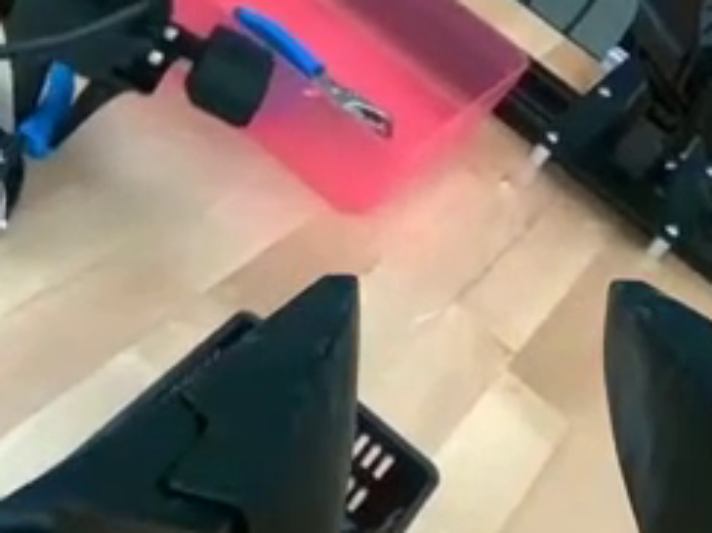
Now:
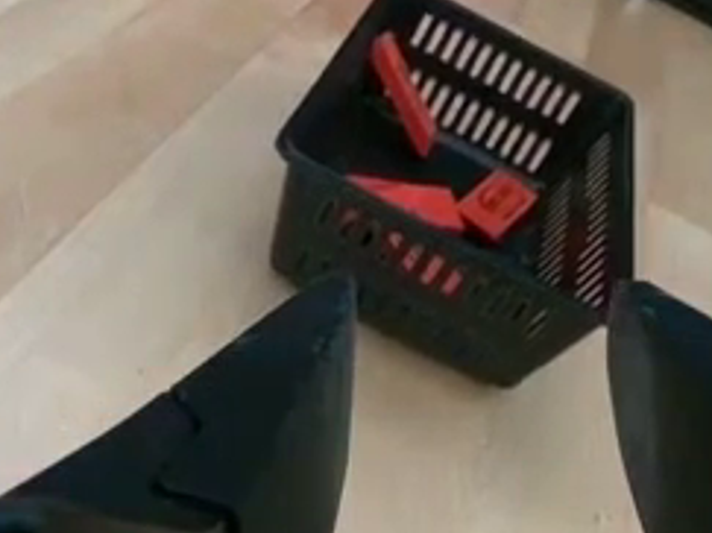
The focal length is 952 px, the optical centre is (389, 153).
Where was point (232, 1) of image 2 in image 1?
[141, 279]
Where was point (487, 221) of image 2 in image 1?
out of view
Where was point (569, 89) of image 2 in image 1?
[387, 449]
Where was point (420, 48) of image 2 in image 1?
hidden
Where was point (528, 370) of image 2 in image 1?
out of view
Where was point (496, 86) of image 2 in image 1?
hidden
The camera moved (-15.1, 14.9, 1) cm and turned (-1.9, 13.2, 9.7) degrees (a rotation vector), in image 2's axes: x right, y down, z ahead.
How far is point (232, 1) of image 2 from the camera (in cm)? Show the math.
Match in image 1: (141, 279)
Lens distortion: small
Without the rotation = (141, 279) rotated by (1.9, -13.2, -9.7) degrees = (-84, 320)
Parallax in y = 320 - 1 = 319 px
Pixels from centre = 320 - 153 = 167 px
Depth = (focal length * move down - pixels from centre * move ahead) / parallax = (952 * 14.9 - 167 * 1) / 319 = (14184.8 - 167) / 319 = 14017.8 / 319 = 43.9 cm
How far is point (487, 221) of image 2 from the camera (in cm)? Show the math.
Match in image 1: out of view, so can't triangulate
Depth ~ 37.0 cm
